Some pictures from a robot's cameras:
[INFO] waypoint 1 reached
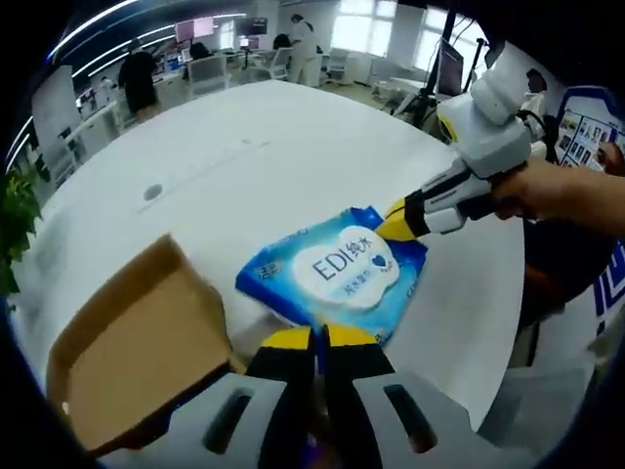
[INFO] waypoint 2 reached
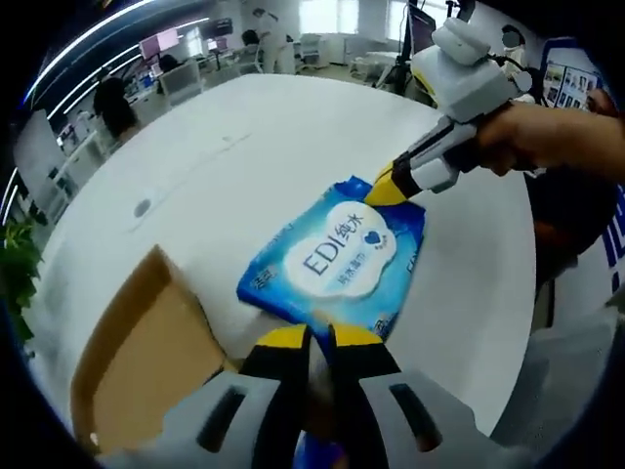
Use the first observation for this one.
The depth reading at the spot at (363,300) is 14.5 centimeters.
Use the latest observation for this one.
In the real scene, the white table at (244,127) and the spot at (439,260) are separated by 43.0 centimeters, point to point.
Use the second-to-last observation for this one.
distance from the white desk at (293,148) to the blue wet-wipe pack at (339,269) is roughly 29.7 centimeters
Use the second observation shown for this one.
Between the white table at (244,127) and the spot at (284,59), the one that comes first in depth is the white table at (244,127).
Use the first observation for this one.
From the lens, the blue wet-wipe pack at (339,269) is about 16.0 centimeters away.
